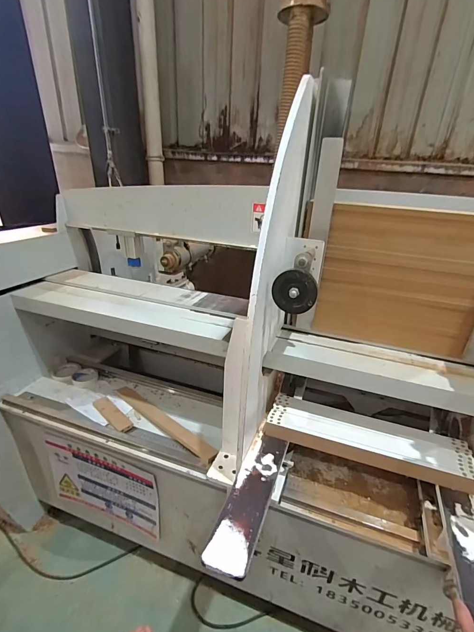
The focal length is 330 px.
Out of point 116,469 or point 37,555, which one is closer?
point 116,469

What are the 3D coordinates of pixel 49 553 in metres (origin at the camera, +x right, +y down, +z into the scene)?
(-0.647, 0.825, 1.067)

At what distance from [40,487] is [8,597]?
306mm

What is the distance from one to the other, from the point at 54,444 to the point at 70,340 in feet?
1.194

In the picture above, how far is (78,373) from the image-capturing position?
3.541ft

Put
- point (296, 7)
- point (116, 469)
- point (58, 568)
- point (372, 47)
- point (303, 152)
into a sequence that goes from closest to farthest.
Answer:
point (303, 152) → point (116, 469) → point (58, 568) → point (296, 7) → point (372, 47)

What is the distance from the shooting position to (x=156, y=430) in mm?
878

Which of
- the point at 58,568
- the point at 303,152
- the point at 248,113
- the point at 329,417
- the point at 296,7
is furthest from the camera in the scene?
the point at 248,113

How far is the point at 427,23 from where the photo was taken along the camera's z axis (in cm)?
189.4

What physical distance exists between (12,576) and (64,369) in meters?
0.671

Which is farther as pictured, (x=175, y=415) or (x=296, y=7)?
(x=296, y=7)

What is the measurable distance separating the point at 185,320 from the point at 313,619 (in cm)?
89.6

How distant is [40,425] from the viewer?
0.910 m

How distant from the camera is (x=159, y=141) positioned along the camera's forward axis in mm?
2329

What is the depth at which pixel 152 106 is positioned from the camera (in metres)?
2.236

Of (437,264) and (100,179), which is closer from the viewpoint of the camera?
(437,264)

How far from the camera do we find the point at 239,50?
2200mm

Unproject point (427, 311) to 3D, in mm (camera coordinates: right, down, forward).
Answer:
(409, -7, 702)

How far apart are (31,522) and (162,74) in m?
2.532

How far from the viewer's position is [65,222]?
3.553ft

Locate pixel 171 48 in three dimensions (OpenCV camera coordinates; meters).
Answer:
(-0.415, -1.665, 2.227)

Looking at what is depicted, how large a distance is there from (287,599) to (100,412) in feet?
2.479

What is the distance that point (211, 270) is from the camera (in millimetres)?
2469
